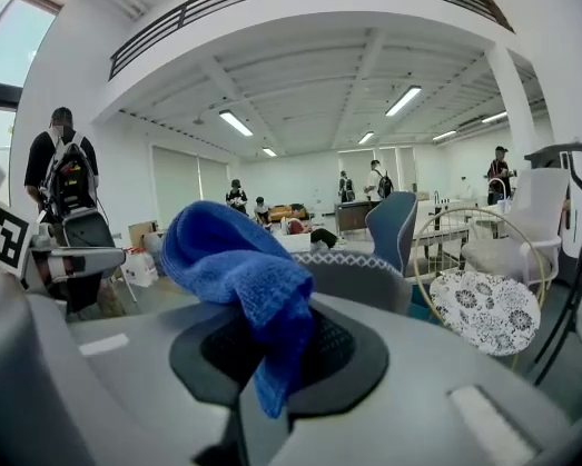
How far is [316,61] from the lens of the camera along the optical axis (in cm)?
157.4

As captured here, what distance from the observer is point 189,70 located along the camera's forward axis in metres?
1.34

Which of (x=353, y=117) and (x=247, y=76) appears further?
(x=353, y=117)

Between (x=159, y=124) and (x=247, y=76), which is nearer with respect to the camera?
(x=247, y=76)

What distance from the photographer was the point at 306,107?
9.580ft

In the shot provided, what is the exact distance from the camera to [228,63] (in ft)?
4.62

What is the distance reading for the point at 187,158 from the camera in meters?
3.68

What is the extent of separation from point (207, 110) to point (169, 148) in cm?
138.1

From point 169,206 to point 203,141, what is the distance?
216.6cm

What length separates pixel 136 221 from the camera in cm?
232.1

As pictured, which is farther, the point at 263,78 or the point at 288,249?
the point at 263,78

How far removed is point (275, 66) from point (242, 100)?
2.475ft

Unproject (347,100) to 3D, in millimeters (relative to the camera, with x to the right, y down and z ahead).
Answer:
(1177, -2606, 2662)

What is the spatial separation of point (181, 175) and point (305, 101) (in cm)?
335.6

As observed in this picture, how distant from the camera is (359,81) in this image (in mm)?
1886

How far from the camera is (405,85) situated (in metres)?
2.00

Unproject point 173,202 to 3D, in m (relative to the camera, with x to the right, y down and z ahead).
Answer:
(-2.695, -0.623, 3.302)

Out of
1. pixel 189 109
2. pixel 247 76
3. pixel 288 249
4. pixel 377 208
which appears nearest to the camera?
pixel 377 208

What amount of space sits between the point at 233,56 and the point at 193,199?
140.19 inches

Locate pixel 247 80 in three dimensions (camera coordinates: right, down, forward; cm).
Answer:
(-63.2, -222.4, 182.8)

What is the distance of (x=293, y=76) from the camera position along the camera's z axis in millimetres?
1856

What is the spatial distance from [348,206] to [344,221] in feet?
1.25

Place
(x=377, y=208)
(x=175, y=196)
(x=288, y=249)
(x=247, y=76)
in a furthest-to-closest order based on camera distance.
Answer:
1. (x=175, y=196)
2. (x=247, y=76)
3. (x=288, y=249)
4. (x=377, y=208)
